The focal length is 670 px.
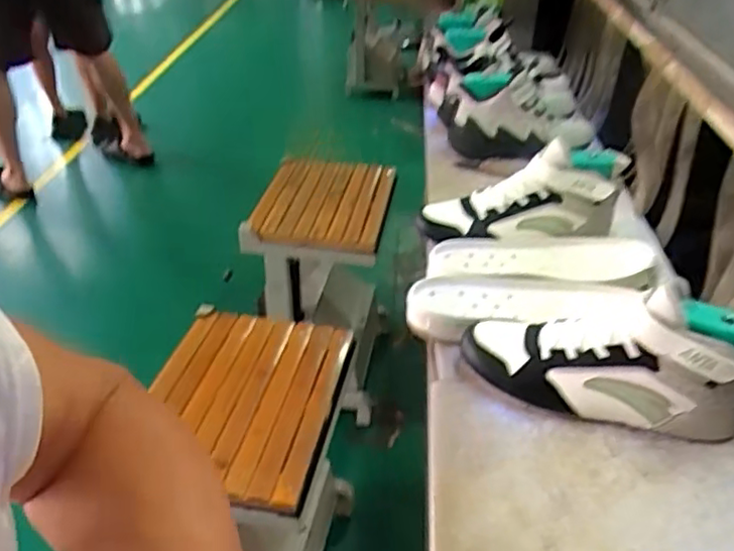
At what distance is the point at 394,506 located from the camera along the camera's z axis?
4.693ft

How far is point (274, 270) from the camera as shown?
5.045 ft

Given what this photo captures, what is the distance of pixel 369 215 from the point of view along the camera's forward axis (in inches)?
58.61

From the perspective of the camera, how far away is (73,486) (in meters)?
0.37

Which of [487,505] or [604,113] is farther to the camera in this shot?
[604,113]

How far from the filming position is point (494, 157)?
1.13 m

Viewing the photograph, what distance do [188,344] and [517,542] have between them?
0.79 meters

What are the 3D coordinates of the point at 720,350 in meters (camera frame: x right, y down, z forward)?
(0.298, 0.063, 0.567)

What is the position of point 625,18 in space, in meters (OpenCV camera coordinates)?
(0.437, -0.434, 1.136)

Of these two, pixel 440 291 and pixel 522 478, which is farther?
pixel 440 291

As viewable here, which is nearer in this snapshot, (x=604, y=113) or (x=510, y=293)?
(x=510, y=293)

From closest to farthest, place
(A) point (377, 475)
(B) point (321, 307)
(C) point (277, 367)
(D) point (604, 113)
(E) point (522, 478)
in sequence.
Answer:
(E) point (522, 478) < (C) point (277, 367) < (D) point (604, 113) < (A) point (377, 475) < (B) point (321, 307)

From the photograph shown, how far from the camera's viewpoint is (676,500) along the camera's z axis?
568mm

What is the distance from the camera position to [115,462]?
14.72 inches

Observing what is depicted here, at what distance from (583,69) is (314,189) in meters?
0.66

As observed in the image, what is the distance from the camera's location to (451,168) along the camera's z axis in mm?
1131

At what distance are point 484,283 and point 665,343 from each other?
0.25 m

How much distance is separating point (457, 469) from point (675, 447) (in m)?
0.20

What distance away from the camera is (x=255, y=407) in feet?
3.48

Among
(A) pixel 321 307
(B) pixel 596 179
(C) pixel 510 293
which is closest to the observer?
(C) pixel 510 293

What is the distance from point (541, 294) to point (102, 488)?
21.93 inches

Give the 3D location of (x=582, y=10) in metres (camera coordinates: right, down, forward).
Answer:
(0.470, -0.578, 1.467)

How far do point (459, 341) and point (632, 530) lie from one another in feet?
0.84
